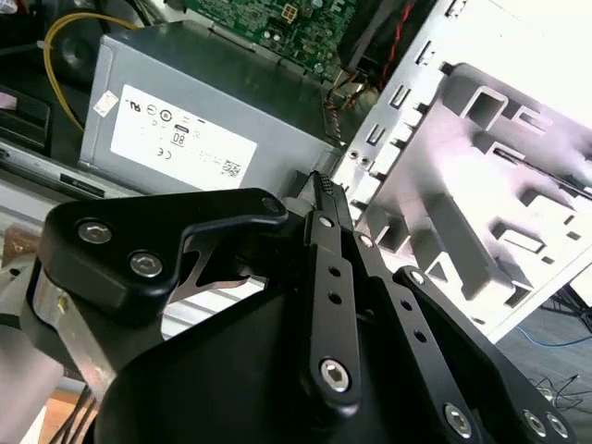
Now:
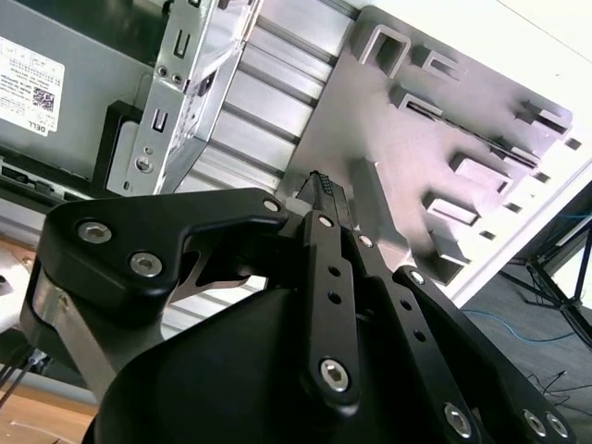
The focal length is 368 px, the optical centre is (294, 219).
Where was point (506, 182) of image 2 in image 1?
[573, 216]
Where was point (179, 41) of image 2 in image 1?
[374, 132]
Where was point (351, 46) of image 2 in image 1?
[444, 98]
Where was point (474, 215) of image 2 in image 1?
[541, 244]
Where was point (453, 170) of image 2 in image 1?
[525, 205]
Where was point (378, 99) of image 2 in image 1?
[462, 142]
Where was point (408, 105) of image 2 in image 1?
[495, 151]
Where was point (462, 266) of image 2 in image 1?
[528, 291]
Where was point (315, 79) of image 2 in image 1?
[406, 124]
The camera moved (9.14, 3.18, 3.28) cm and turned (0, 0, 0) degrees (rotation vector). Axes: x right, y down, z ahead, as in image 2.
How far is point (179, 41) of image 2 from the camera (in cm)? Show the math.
In image 1: (374, 132)
Lens distortion: small
With the camera's turn undone = (374, 132) rotated by (0, 0, 0) degrees = (374, 132)
Parallax in x = 374 − 179 = 195 px
Pixels from centre = 374 − 294 = 80 px
Depth = (focal length × move right − pixels from centre × move ahead) ÷ parallax = (368 × 9.14 − 80 × 3.28) ÷ 195 = (3363.52 − 262.4) ÷ 195 = 3101.12 ÷ 195 = 15.9 cm
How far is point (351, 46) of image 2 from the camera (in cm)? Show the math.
In image 1: (444, 98)
Lens distortion: small
With the camera's turn undone = (444, 98) rotated by (0, 0, 0) degrees = (444, 98)
Parallax in x = 444 − 351 = 93 px
Pixels from centre = 444 − 294 = 150 px
Depth = (focal length × move right − pixels from centre × move ahead) ÷ parallax = (368 × 9.14 − 150 × 3.28) ÷ 93 = (3363.52 − 492) ÷ 93 = 2871.52 ÷ 93 = 30.9 cm
